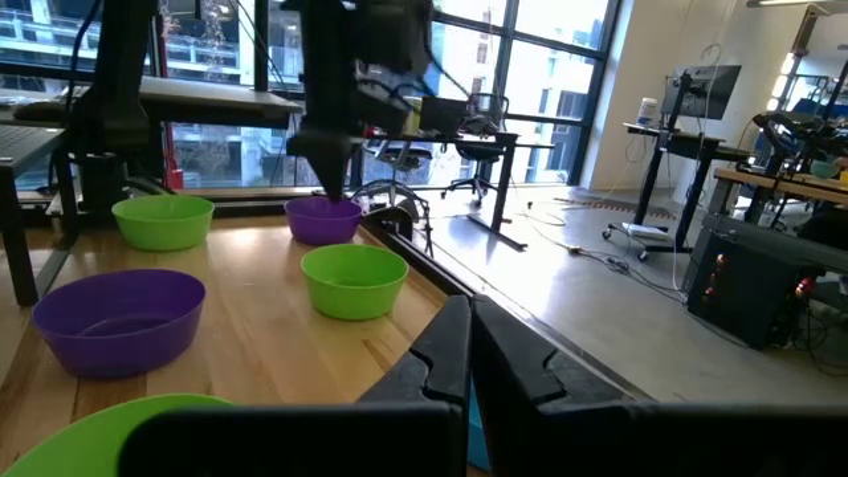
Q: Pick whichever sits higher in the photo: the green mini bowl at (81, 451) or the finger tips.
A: In the photo, the finger tips appear higher than the green mini bowl at (81, 451).
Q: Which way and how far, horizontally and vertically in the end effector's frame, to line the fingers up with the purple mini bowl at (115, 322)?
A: The gripper should go 29.9 centimetres to the left and 15.1 centimetres down.
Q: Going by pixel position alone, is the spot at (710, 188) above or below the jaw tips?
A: The spot at (710, 188) appears above the jaw tips in the 2D image.
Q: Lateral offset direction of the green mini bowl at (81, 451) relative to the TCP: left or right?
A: Left, I think.
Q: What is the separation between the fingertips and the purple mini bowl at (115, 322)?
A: The gap is 41.1 centimetres.
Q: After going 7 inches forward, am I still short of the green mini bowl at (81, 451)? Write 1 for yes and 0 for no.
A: 0
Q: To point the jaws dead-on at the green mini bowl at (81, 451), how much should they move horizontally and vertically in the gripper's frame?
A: Aligning the claw with the green mini bowl at (81, 451) in the gripper's own frame takes 19.9 centimetres to the left and 13.1 centimetres down.
